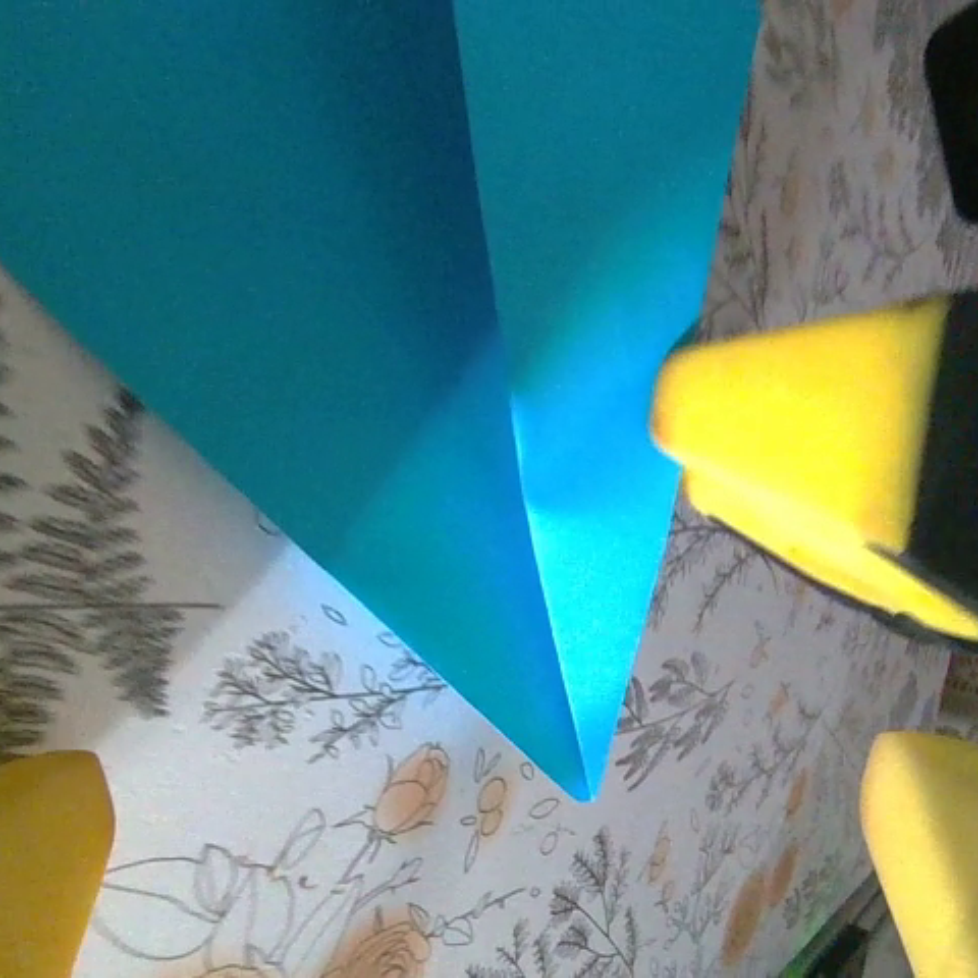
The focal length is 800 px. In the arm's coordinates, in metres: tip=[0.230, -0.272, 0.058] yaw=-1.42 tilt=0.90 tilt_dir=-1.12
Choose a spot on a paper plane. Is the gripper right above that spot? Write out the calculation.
Paper plane: at (339, 284)
Where the gripper would land: (272, 681)
Gap right in the picture ~ 0.009 m
Gap up in the picture ~ 0.058 m
Picture right, in the arm's axes = (cos(yaw), sin(yaw)) = (cos(-1.42), sin(-1.42)) = (0.150, -0.989)
Picture up, in the arm's axes = (-sin(yaw), cos(yaw)) = (0.989, 0.150)
Move = gap right * picture right + gap up * picture up = 0.009 * (0.150, -0.989) + 0.058 * (0.989, 0.150) = (0.059, 0.000) m
New position = tip + move = (0.230, -0.272) + (0.059, 0.000) = (0.289, -0.272) m
Distance to move = sqrt(0.059**2 + 0.000**2) = 0.059 m
Lined up (within 0.02 m)? 0.059 >= 0.02, so no
